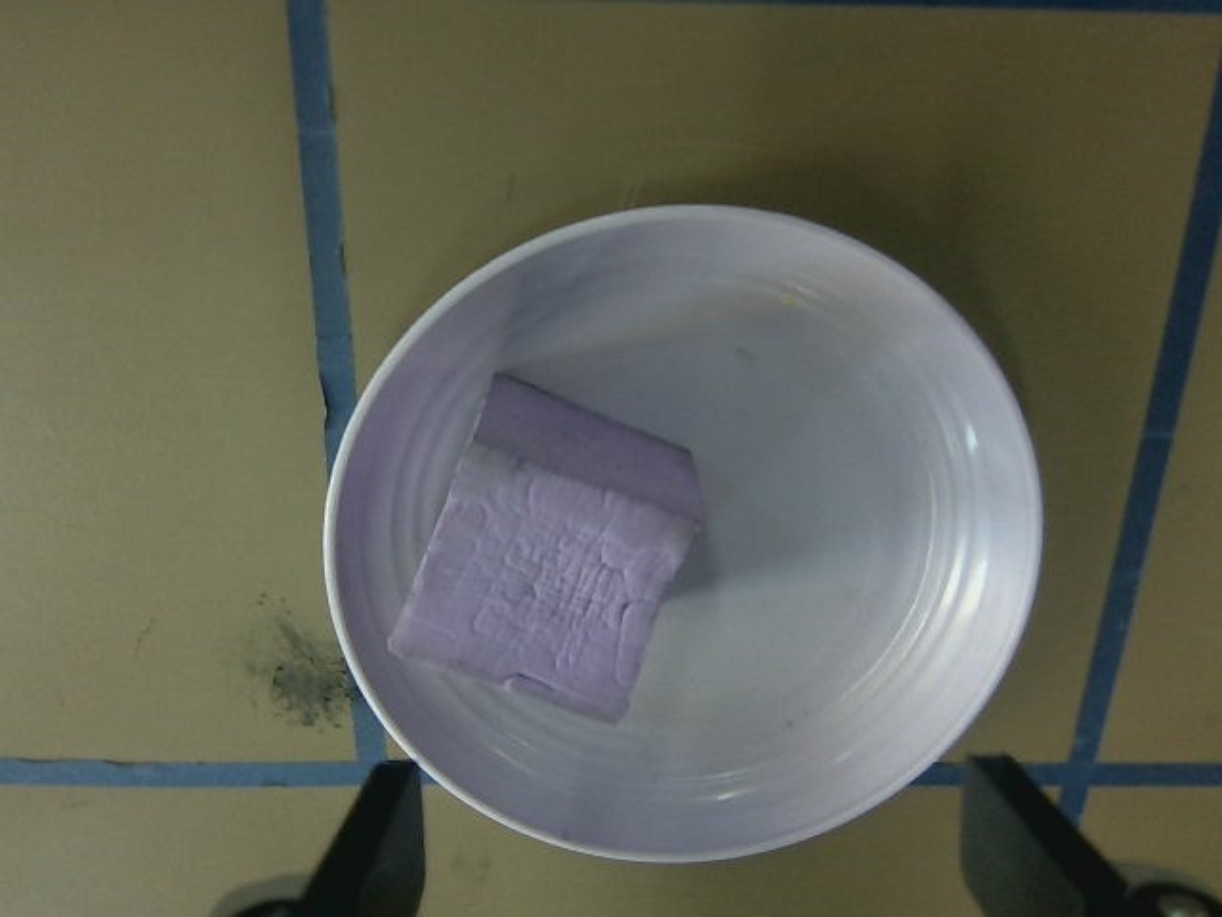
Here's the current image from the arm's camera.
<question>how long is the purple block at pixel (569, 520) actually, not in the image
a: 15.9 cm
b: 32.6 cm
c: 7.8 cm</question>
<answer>c</answer>
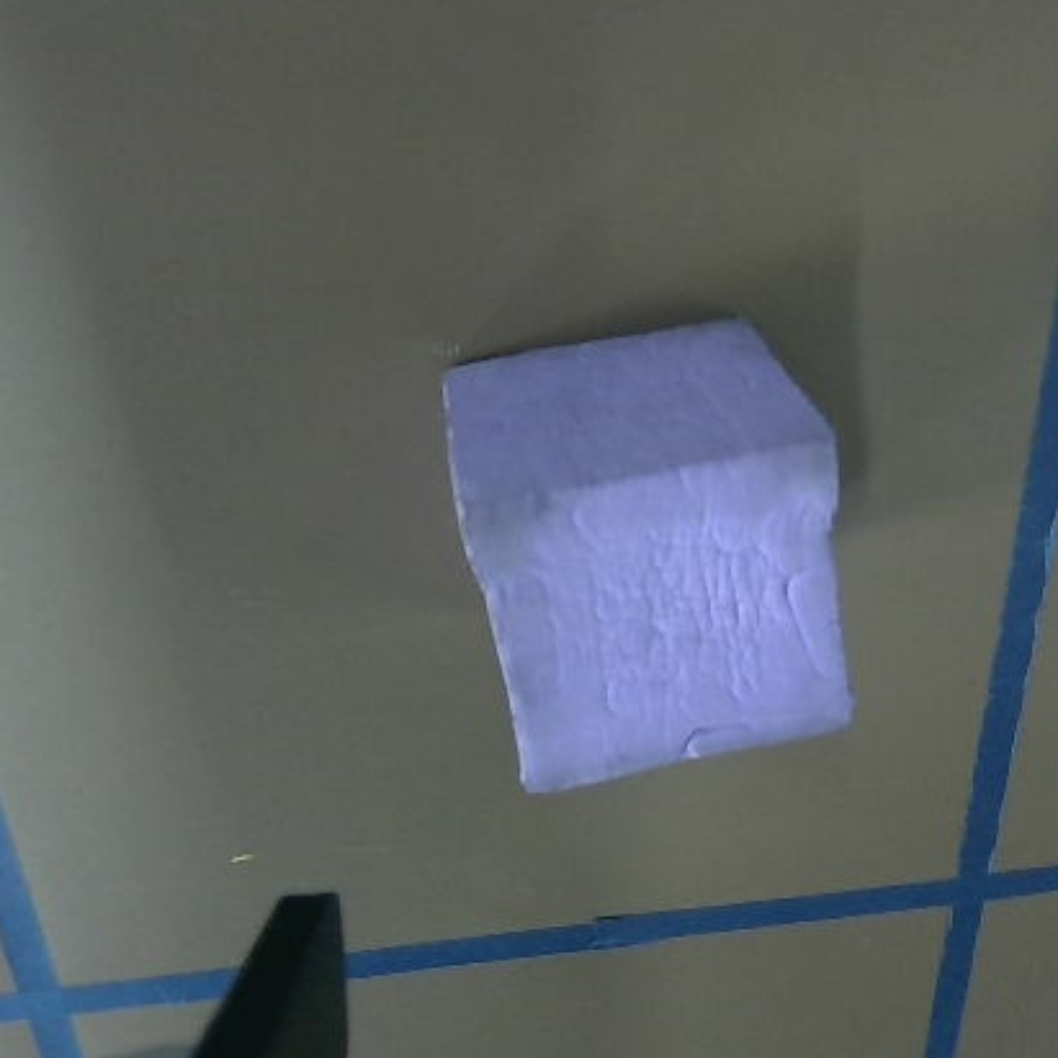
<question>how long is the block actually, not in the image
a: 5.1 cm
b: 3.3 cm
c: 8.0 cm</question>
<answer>c</answer>
